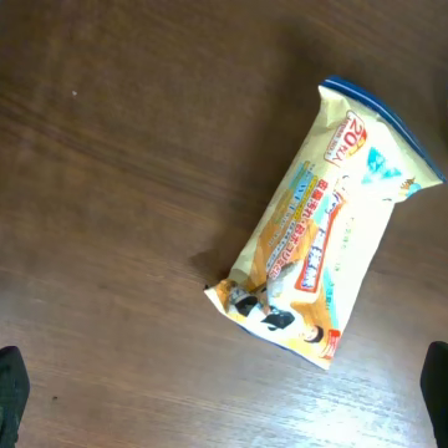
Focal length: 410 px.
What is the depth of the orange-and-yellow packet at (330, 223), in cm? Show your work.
True size ≈ 19.6 cm
Edge pixels: (266, 339), (393, 112)
Apparent size = √((393 - 266)² + (339 - 112)²) = 260 px
Depth = focal length · true size / apparent size = 410 · 19.6 / 260 = 30.9 cm
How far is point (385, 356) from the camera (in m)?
0.385
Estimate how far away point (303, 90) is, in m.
0.332
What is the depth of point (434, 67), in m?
0.348
